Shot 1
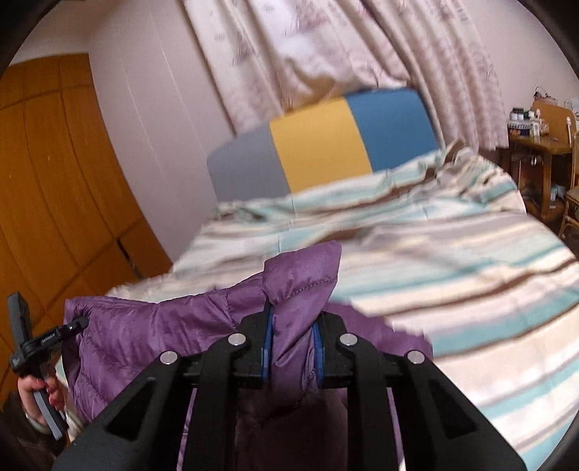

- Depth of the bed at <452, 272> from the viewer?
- 28.2 cm
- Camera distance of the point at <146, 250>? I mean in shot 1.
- 159.3 cm
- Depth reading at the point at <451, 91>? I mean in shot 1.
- 71.4 cm
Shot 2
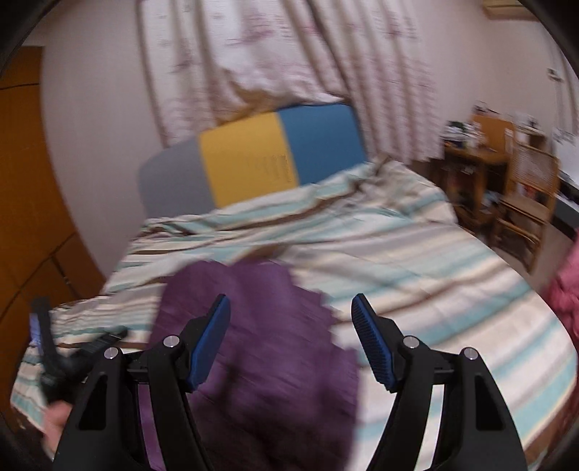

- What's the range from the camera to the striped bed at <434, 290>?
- 31.3 cm
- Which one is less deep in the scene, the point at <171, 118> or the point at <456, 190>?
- The point at <171, 118>
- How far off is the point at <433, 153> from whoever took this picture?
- 115.4 cm
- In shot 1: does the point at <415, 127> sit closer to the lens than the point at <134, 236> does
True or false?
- True
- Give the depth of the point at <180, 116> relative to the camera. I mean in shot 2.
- 97.3 cm
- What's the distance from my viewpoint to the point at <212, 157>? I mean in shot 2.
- 93.1 cm
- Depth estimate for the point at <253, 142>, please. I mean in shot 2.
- 94.0 cm
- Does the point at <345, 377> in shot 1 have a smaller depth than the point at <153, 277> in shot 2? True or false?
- True
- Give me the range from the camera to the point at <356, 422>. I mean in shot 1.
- 4.2 cm
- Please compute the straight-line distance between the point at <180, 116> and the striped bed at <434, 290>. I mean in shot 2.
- 131.7 cm
